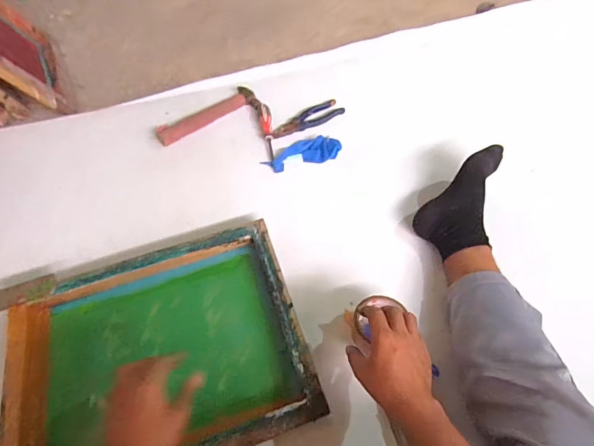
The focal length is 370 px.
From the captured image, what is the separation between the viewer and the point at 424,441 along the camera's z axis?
15.95 inches

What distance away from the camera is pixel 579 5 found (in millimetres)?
1179

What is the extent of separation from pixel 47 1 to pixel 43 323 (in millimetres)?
1088

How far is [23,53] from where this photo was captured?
910 mm

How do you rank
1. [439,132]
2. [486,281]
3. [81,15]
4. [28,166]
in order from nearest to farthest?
[486,281] < [28,166] < [439,132] < [81,15]

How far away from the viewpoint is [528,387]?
1.598ft

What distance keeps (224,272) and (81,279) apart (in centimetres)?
24.2

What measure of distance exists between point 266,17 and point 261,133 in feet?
1.860

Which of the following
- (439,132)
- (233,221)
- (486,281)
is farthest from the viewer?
(439,132)

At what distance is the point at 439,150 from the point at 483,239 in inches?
10.97

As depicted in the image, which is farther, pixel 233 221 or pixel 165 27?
pixel 165 27

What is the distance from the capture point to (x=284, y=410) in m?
0.539

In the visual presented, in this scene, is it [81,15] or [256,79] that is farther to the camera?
[81,15]

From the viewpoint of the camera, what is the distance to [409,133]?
2.903 feet

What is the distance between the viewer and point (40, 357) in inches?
22.92

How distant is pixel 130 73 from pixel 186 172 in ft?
1.539

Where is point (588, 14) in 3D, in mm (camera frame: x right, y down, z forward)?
(913, -654, 1155)

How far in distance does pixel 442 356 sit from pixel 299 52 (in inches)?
36.98

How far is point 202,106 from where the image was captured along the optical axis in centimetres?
91.0

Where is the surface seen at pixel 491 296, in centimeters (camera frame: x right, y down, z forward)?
(30.6, 11.6, 58.1)

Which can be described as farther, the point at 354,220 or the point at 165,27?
the point at 165,27

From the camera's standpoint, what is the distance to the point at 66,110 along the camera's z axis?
915 millimetres

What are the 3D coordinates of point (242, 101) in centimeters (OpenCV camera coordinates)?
(-13.3, -29.9, 90.7)
